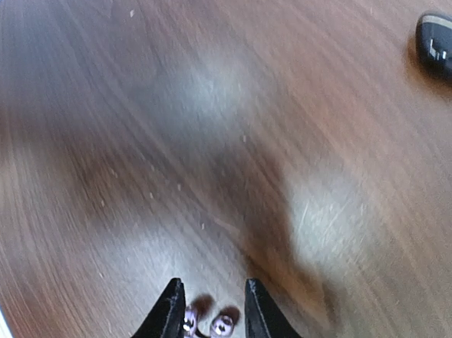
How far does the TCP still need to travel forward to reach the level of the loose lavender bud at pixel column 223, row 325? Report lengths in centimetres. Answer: 1.1 cm
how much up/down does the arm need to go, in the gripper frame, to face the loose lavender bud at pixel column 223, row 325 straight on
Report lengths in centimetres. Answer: down 4.9 cm
